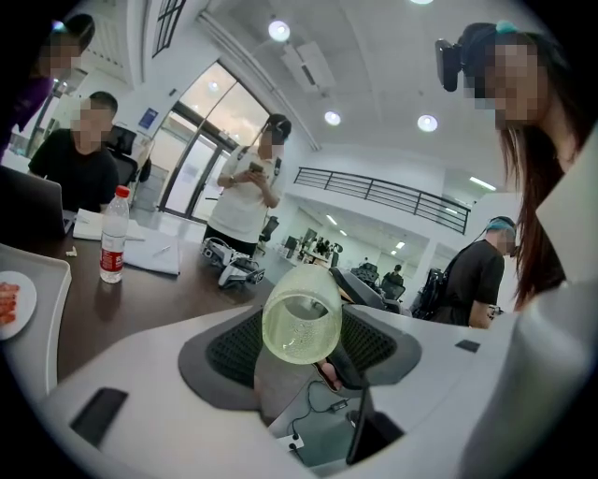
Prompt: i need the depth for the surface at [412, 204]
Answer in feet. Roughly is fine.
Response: Approx. 11ft

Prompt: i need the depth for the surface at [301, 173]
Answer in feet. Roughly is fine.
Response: Approx. 18ft

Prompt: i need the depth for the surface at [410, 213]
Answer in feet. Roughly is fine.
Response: Approx. 11ft

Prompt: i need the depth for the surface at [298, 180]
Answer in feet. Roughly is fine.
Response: Approx. 18ft

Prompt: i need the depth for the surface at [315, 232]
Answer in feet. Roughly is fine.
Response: Approx. 20ft

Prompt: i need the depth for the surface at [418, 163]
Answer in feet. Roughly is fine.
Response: Approx. 11ft

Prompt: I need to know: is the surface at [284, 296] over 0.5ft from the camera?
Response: No

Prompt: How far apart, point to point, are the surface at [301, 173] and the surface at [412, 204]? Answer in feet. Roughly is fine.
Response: Approx. 14ft

